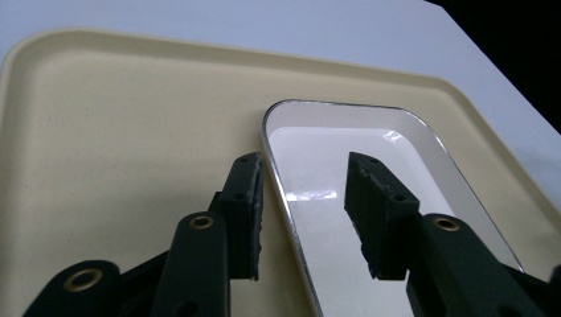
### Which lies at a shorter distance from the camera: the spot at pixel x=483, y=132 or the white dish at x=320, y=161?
the white dish at x=320, y=161

